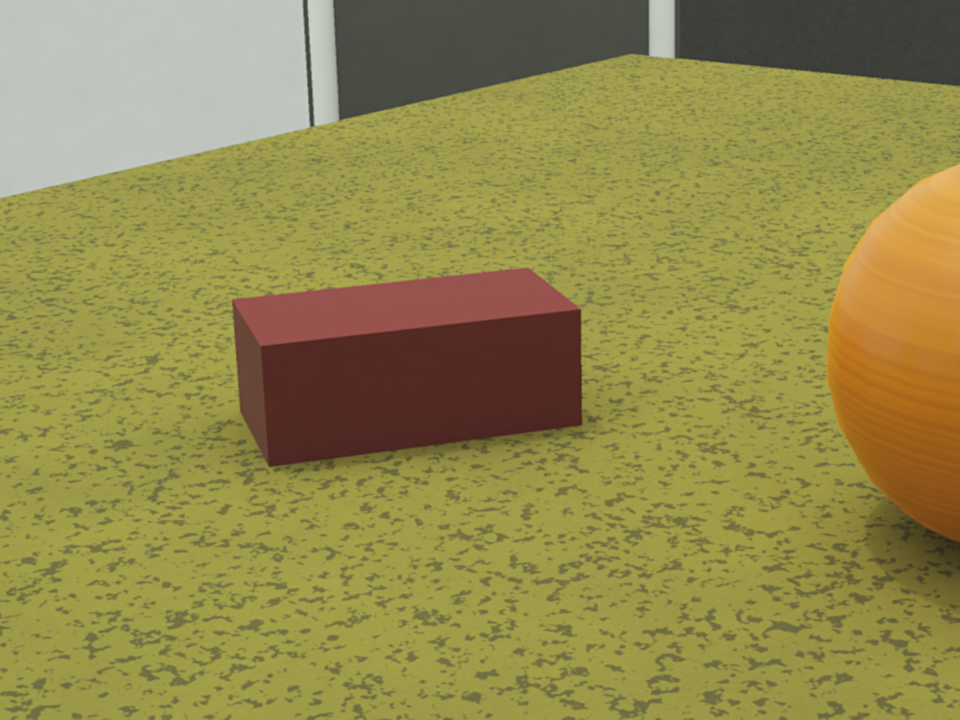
**Tell me the distance from the viewpoint to the block @ (406, 364). Roughly is fine.**
Roughly 344 millimetres

**Between point (275, 405) and point (16, 678), what's the distance? Roughly is fine.**
Roughly 89 millimetres

**How far into the scene is point (442, 299), counting from the camera? Roughly is fine.**
Roughly 360 millimetres

**What's the depth to point (819, 493)? Roughly is fine.**
Roughly 323 millimetres

